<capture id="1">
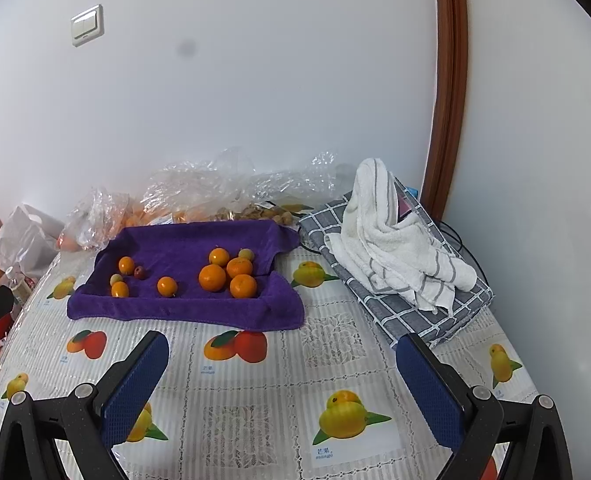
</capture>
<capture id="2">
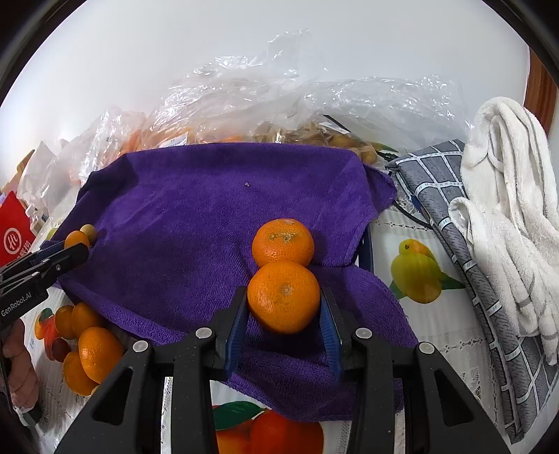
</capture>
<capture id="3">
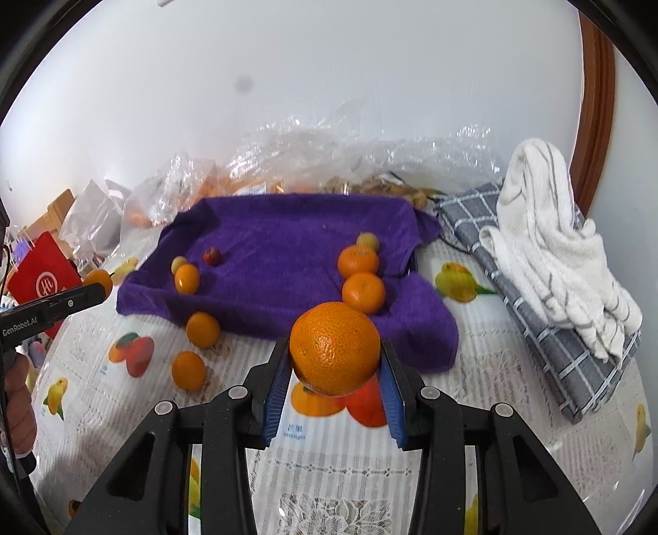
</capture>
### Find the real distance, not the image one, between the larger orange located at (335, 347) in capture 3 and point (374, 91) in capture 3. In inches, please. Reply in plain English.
A string stretched from the larger orange located at (335, 347) in capture 3 to point (374, 91) in capture 3 would measure 16.2 inches.

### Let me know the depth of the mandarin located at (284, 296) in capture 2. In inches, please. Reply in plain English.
The mandarin located at (284, 296) in capture 2 sits 3.9 inches from the camera.

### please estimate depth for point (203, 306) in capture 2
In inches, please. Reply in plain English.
The depth of point (203, 306) in capture 2 is 5.3 inches.

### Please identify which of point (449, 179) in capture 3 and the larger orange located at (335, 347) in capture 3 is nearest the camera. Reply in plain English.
Measured from the camera, the closer of point (449, 179) in capture 3 and the larger orange located at (335, 347) in capture 3 is the larger orange located at (335, 347) in capture 3.

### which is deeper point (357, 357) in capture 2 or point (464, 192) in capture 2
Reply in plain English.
Comparing how far point (357, 357) in capture 2 and point (464, 192) in capture 2 are from the camera, the farther is point (464, 192) in capture 2.

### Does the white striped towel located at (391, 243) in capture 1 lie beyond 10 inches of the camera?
yes

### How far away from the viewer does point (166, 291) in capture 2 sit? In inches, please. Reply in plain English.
In camera coordinates, point (166, 291) in capture 2 has a depth of 5.6 inches.

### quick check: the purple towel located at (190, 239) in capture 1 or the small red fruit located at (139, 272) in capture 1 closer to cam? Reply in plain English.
Between the purple towel located at (190, 239) in capture 1 and the small red fruit located at (139, 272) in capture 1, the lens is nearest to the small red fruit.

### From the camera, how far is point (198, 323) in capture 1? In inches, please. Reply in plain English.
From where the picture was taken, point (198, 323) in capture 1 is about 13.9 inches away.

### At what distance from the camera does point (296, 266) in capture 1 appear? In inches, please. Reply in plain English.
The camera depth at point (296, 266) in capture 1 is 18.0 inches.

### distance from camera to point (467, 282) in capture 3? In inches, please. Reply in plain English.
The z-distance from the camera to point (467, 282) in capture 3 is 10.2 inches.

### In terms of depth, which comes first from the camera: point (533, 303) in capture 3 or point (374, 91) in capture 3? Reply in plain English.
Out of point (533, 303) in capture 3 and point (374, 91) in capture 3, closest to the camera is point (533, 303) in capture 3.

